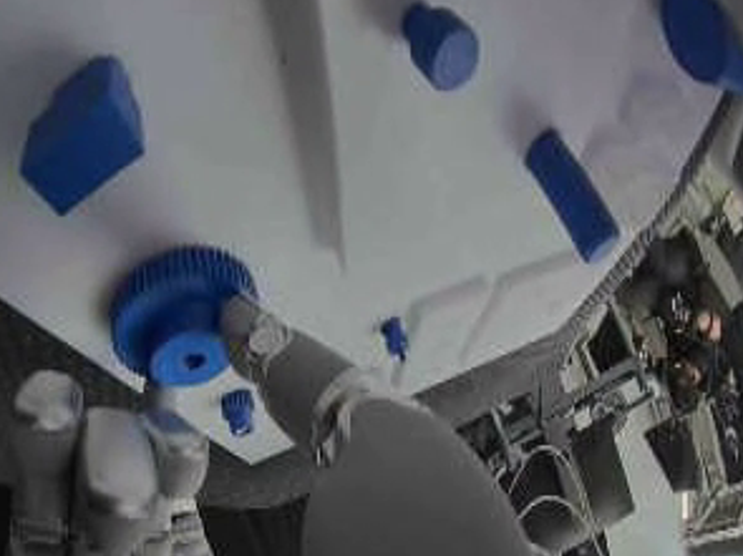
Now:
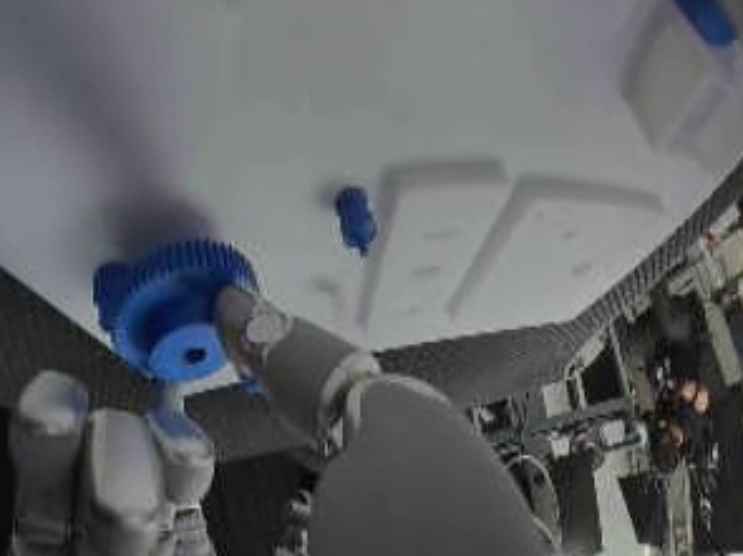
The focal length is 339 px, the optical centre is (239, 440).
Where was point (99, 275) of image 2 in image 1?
[226, 402]
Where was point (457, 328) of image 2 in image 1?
[465, 367]
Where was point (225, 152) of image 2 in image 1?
[318, 323]
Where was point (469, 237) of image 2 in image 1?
[467, 321]
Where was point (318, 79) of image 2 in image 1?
[375, 278]
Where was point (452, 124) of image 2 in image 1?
[451, 271]
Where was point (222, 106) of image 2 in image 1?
[321, 303]
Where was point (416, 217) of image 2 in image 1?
[432, 325]
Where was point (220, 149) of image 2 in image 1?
[316, 322]
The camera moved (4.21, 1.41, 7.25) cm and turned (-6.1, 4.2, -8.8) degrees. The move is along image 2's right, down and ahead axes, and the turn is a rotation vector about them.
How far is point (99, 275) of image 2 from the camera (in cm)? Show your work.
In image 1: (226, 402)
Lens distortion: too large to triangulate
Depth ≈ 13.3 cm
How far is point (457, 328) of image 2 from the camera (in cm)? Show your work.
In image 1: (465, 367)
Lens distortion: too large to triangulate
Depth ≈ 23.1 cm
